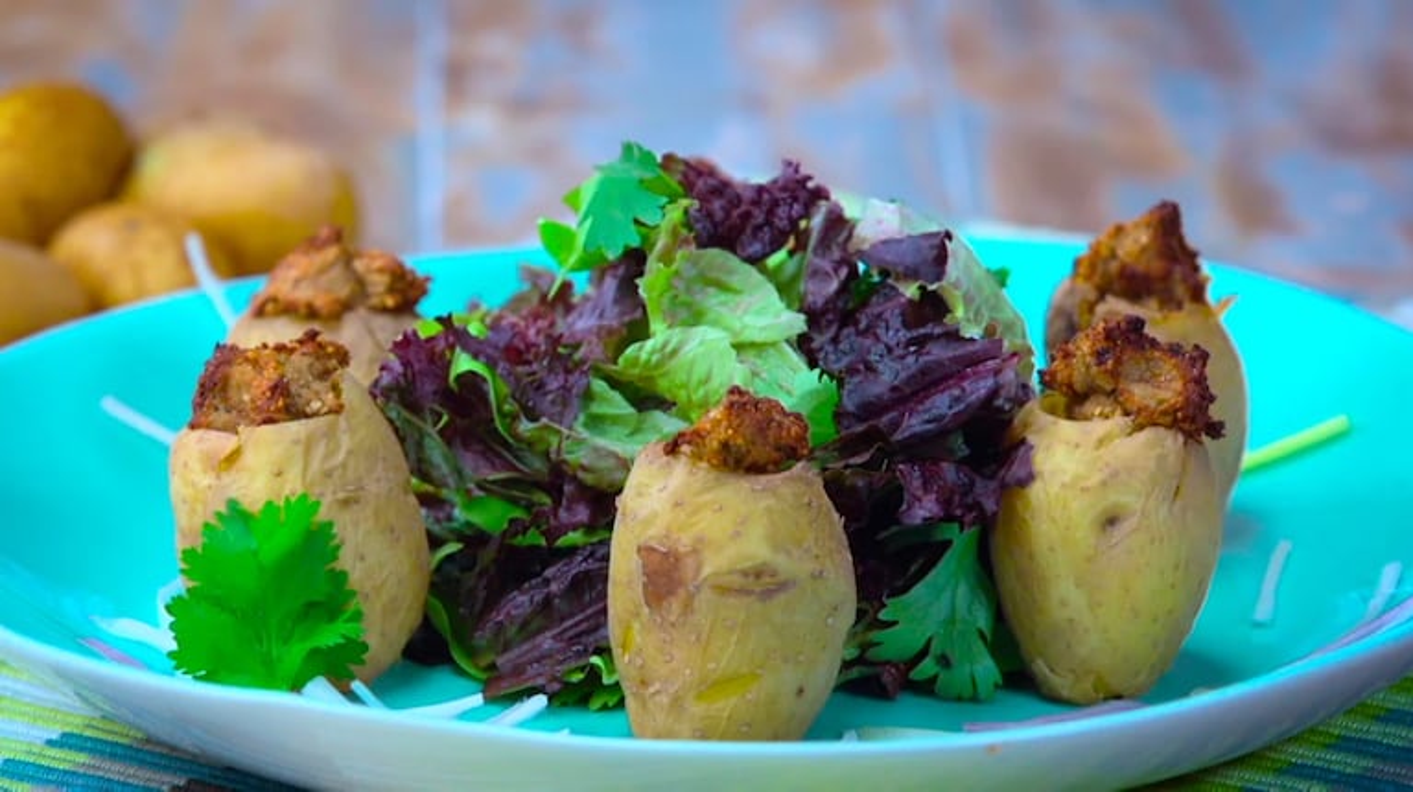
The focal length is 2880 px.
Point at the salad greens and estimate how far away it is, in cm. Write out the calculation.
Position in the image: (665, 363)
Endpoints: (406, 452), (1030, 374)
Apparent span = √((1030 − 406)² + (452 − 374)²) = 629 px
Actual span ≈ 13.2 cm
Distance from the camera = focal length × actual span ÷ apparent span = 2880 × 13.2 ÷ 629 = 60.4 cm
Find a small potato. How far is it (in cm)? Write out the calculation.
Position in the image: (1111, 514)
Endpoints: (1086, 702), (1137, 319)
Apparent span = √((1137 − 1086)² + (702 − 319)²) = 386 px
Actual span ≈ 7.6 cm
Distance from the camera = focal length × actual span ÷ apparent span = 2880 × 7.6 ÷ 386 = 56.7 cm
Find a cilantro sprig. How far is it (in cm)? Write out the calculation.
Position in the image: (268, 601)
Endpoints: (255, 512), (279, 689)
Apparent span = √((279 − 255)² + (689 − 512)²) = 179 px
Actual span ≈ 3.4 cm
Distance from the camera = focal length × actual span ÷ apparent span = 2880 × 3.4 ÷ 179 = 54.7 cm
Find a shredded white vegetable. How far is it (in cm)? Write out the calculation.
Position in the image: (1058, 715)
Endpoints: (962, 730), (1144, 704)
Apparent span = √((1144 − 962)² + (730 − 704)²) = 184 px
Actual span ≈ 3.6 cm
Distance from the camera = focal length × actual span ÷ apparent span = 2880 × 3.6 ÷ 184 = 56.3 cm
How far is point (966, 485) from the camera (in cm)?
57.3
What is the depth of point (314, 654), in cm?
55.7
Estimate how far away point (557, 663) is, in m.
0.580
